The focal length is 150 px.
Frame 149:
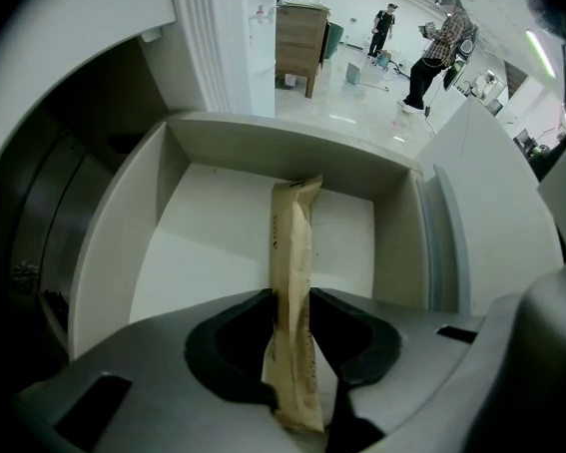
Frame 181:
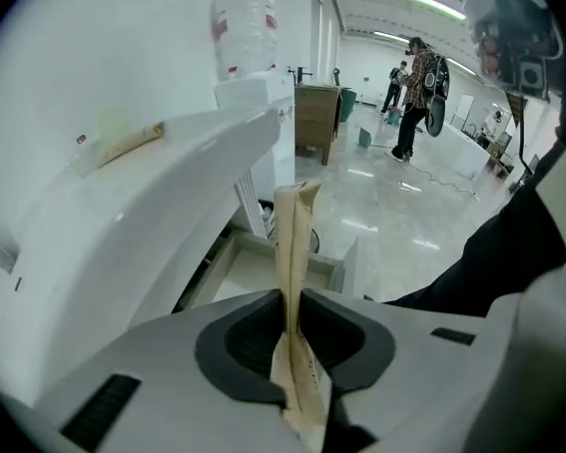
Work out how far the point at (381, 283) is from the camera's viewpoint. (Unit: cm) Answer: Roughly 78 cm.
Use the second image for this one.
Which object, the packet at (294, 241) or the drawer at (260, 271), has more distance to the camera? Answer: The drawer, I'd say.
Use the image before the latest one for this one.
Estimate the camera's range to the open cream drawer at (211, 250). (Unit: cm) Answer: I'd say 12 cm.
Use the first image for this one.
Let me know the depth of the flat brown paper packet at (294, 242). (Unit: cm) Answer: That's 10 cm.
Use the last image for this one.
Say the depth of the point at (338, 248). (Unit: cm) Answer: Roughly 94 cm from the viewpoint.
